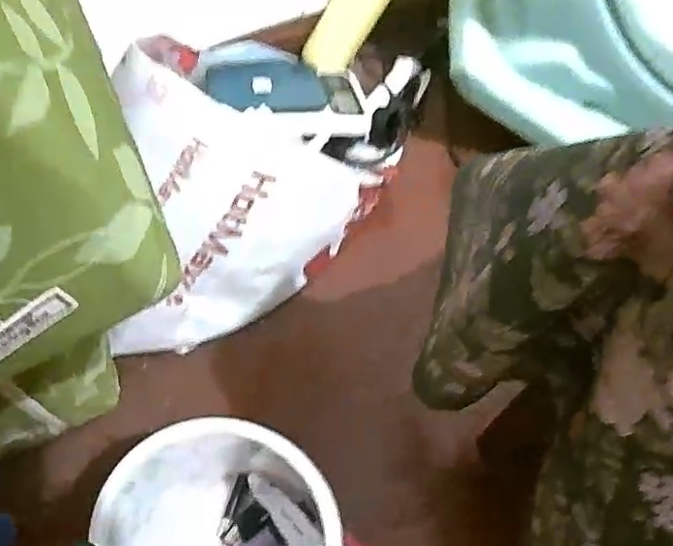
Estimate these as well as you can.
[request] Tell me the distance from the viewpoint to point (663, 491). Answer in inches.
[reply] approximately 8.4 in
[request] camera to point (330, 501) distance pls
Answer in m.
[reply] approximately 0.382 m
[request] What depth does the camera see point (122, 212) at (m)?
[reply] approximately 0.256 m
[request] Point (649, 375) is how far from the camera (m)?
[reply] approximately 0.213 m
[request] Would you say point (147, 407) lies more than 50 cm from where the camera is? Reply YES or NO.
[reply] YES
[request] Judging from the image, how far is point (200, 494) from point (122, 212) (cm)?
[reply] approximately 37.4 cm
